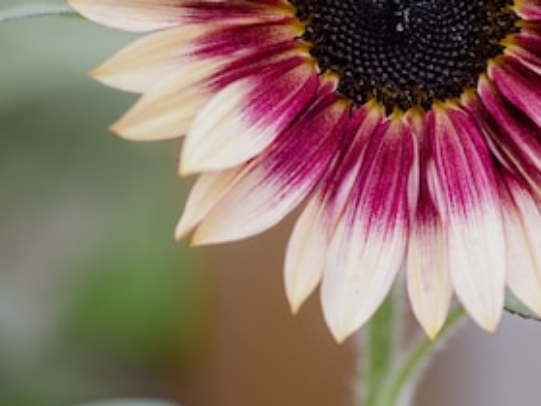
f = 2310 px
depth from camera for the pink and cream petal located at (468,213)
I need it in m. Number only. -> 0.436
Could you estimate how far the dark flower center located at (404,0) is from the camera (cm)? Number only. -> 47.3
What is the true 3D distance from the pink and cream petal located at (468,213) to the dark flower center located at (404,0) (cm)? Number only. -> 5.8
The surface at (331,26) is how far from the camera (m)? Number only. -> 0.478
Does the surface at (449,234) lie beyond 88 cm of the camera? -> No
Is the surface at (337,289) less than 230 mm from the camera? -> No
